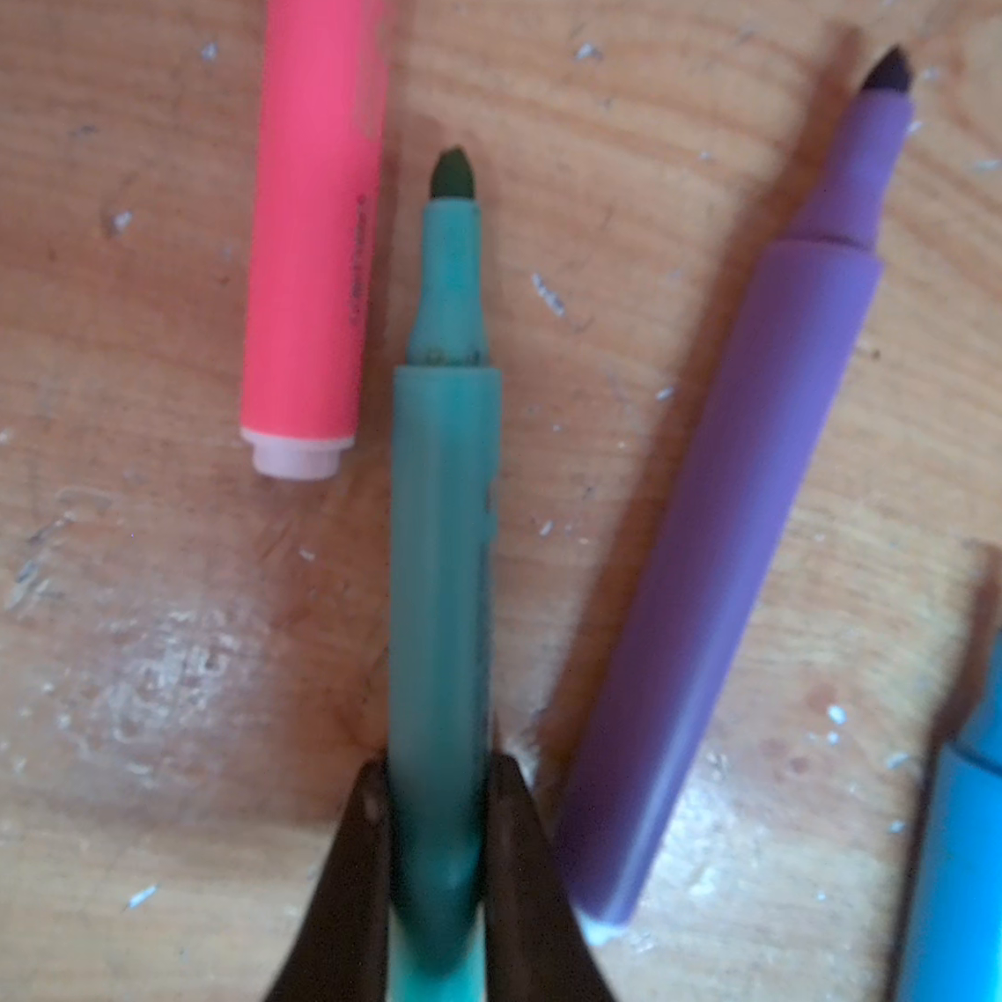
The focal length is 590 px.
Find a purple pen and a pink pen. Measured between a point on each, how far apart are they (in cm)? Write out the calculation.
Purple pen: at (748, 541), depth: about 8.2 cm
Pink pen: at (313, 220), depth: about 7.2 cm
Difference in the image plane: about 6.9 cm
Depth difference = 8.2 - 7.2 = 1.0 cm
Distance = sqrt(difference in the image plane^2 + depth difference^2) = sqrt(6.9^2 + 1.0^2) = 7.0 cm
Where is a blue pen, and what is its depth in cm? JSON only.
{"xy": [995, 814], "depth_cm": 9.1}
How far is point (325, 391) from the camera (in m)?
0.076
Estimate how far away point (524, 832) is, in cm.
7.7
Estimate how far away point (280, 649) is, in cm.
9.3
